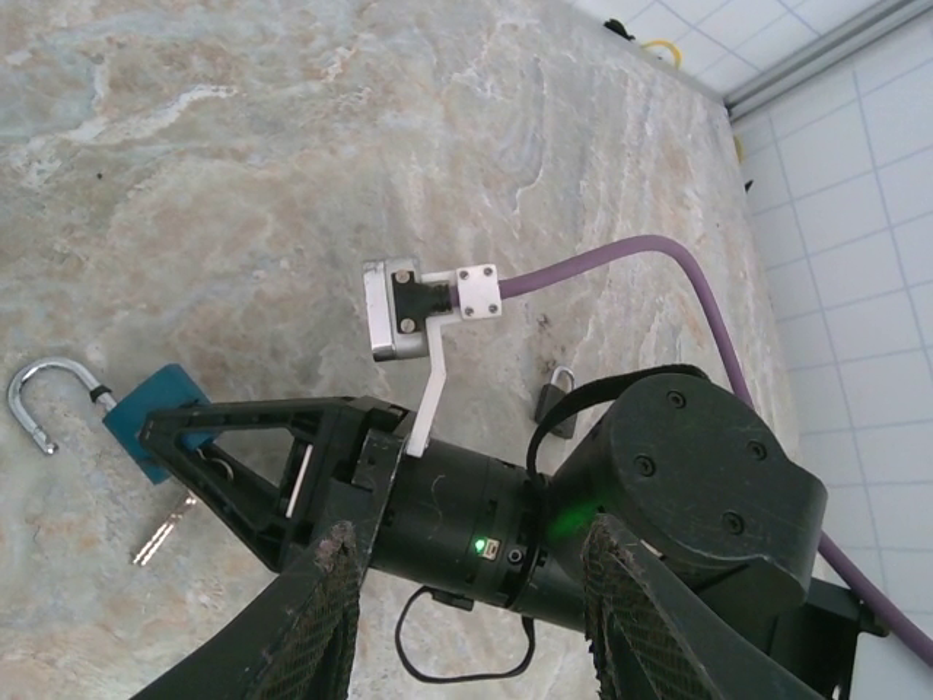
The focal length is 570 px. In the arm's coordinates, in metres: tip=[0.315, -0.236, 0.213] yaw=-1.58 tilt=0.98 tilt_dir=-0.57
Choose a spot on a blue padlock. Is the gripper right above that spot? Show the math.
Blue padlock: at (169, 387)
Going straight down, the gripper lands at: (183, 540)
Offset right in the picture ~ -0.020 m
Offset up in the picture ~ 0.061 m
Picture right, in the arm's axes = (cos(yaw), sin(yaw)) = (cos(-1.58), sin(-1.58)) = (-0.009, -1.000)
Picture up, in the arm's axes = (-sin(yaw), cos(yaw)) = (1.000, -0.009)
Move = offset right * picture right + offset up * picture up = -0.020 * (-0.009, -1.000) + 0.061 * (1.000, -0.009) = (0.061, 0.019) m
Target = tip + move = (0.315, -0.236) + (0.061, 0.019) = (0.376, -0.217) m
Length of the move = sqrt(0.061**2 + 0.019**2) = 0.064 m
Lined up (within 0.02 m)? 0.064 >= 0.02, so no
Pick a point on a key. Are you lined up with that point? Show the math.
Key: at (140, 554)
Going straight down, the gripper lands at: (183, 540)
Offset right in the picture ~ -0.016 m
Offset up in the picture ~ -0.006 m
Picture right, in the arm's axes = (cos(yaw), sin(yaw)) = (cos(-1.58), sin(-1.58)) = (-0.009, -1.000)
Picture up, in the arm's axes = (-sin(yaw), cos(yaw)) = (1.000, -0.009)
Move = offset right * picture right + offset up * picture up = -0.016 * (-0.009, -1.000) + (-0.006) * (1.000, -0.009) = (-0.006, 0.016) m
Target = tip + move = (0.315, -0.236) + (-0.006, 0.016) = (0.309, -0.220) m
Length of the move = sqrt((-0.006)**2 + 0.016**2) = 0.017 m
Lined up (within 0.02 m)? 0.017 < 0.02, so yes
